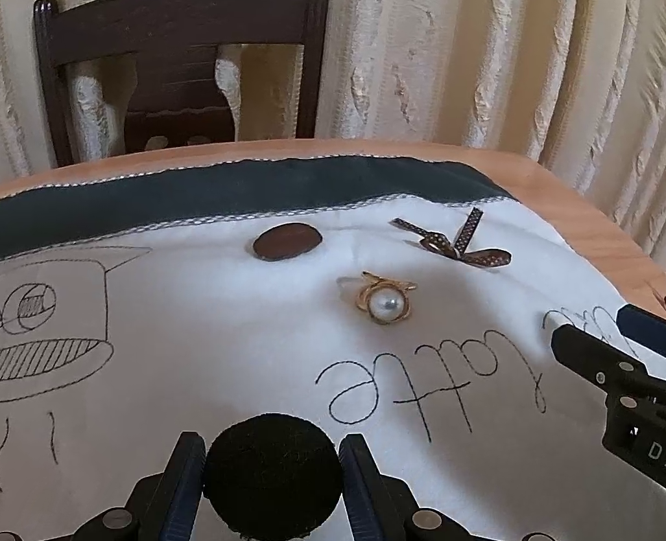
1. How far is the spot at column 220, row 218 from me, looking through this camera?
A: 28 centimeters
B: 6 centimeters
C: 13 centimeters
D: 59 centimeters
A
2. How far is the white embroidered cloth at column 202, row 366 from me, looking through this camera?
A: 17 centimeters
B: 26 centimeters
A
3. How far is the spot at column 468, row 259 from me, looking through this camera?
A: 13 centimeters
B: 28 centimeters
B
4. How far is the spot at column 425, row 407 from me, looking through this camera?
A: 9 centimeters
B: 18 centimeters
B
5. How far is the spot at column 270, row 484 from me, looking through this camera?
A: 4 centimeters
B: 10 centimeters
B
6. How far is the spot at column 214, row 67 from me, looking through this camera?
A: 47 centimeters
B: 71 centimeters
A
7. Depth of the spot at column 192, row 418 from the viewer?
A: 8 centimeters
B: 15 centimeters
B
